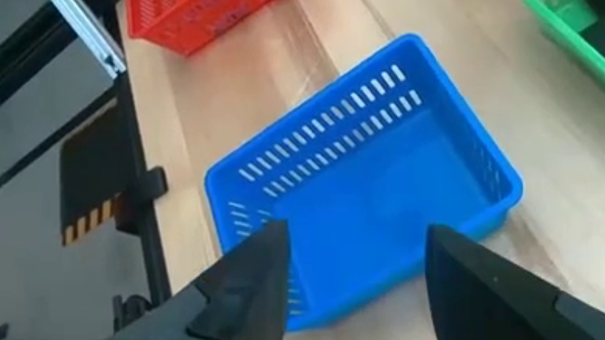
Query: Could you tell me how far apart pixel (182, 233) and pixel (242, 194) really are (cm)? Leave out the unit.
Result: 8.9
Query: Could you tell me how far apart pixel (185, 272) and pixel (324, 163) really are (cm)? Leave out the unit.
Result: 13.3
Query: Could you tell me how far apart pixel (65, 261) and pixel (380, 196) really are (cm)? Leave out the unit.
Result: 170.2
